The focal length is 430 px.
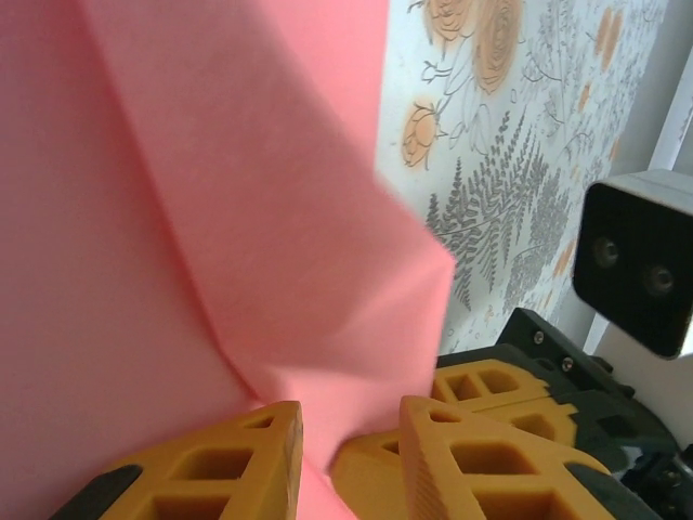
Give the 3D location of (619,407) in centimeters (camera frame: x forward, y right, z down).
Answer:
(12.2, 8.0, 4.3)

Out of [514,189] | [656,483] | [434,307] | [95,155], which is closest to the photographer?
[95,155]

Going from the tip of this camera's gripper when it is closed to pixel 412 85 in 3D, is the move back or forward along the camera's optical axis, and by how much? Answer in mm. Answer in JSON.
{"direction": "forward", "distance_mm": 20}

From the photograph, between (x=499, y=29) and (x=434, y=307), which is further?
(x=499, y=29)

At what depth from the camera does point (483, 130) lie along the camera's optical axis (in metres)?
0.162

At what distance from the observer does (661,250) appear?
107 mm

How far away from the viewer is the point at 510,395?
12.3cm

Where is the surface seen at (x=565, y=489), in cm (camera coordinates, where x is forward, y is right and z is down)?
(5.7, 3.0, 3.1)

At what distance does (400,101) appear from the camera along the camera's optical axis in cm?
11.1

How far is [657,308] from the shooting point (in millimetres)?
112

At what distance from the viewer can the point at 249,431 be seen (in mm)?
75

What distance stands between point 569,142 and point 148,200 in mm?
296

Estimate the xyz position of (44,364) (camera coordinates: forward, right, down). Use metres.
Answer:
(0.060, -0.043, 0.015)

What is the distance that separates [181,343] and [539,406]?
0.097 m

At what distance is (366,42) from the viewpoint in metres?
0.094

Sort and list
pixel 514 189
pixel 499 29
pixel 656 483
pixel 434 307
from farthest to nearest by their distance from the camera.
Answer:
pixel 514 189 > pixel 499 29 > pixel 656 483 > pixel 434 307

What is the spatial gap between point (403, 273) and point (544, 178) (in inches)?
8.40

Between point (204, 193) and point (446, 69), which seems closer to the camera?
point (204, 193)

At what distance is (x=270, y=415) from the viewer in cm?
8.3

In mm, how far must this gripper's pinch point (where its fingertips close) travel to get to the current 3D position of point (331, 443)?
19

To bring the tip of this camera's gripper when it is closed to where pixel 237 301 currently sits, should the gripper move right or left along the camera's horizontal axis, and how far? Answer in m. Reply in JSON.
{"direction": "left", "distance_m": 0.021}

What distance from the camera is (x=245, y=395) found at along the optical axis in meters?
0.095

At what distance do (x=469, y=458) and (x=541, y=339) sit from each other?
9.8 cm

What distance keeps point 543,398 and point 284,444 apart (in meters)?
0.084

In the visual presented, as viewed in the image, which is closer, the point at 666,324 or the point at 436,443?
the point at 436,443

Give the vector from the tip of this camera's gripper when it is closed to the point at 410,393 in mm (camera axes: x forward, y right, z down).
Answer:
(15, 16, -1)

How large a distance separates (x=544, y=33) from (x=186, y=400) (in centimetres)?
19.8
